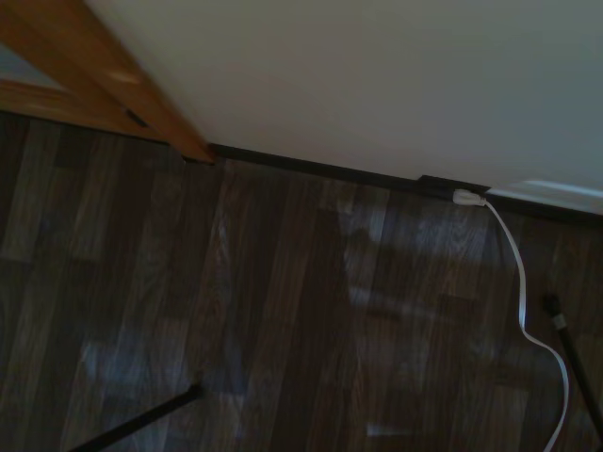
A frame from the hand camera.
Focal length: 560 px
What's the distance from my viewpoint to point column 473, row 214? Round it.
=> 118 centimeters
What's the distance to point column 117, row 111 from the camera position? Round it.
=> 90 centimeters
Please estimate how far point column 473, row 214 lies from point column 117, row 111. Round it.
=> 72 centimeters
